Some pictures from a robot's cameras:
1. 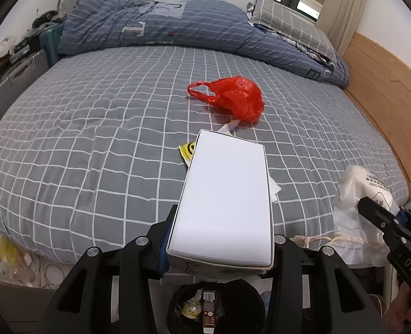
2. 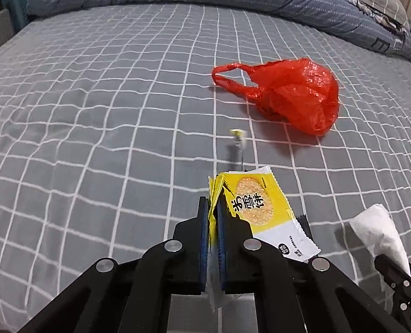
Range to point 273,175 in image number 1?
302 mm from the camera.
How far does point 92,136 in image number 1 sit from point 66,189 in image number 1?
Approximately 121 mm.
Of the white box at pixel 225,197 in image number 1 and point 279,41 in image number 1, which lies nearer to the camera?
The white box at pixel 225,197 in image number 1 sits closer.
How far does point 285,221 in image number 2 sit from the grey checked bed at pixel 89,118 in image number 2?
I get 269 mm.
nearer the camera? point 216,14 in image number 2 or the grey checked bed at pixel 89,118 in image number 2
The grey checked bed at pixel 89,118 in image number 2.
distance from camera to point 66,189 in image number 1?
That's 212 mm.
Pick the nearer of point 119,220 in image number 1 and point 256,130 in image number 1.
Closer: point 119,220 in image number 1
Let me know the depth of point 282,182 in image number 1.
294 mm from the camera.
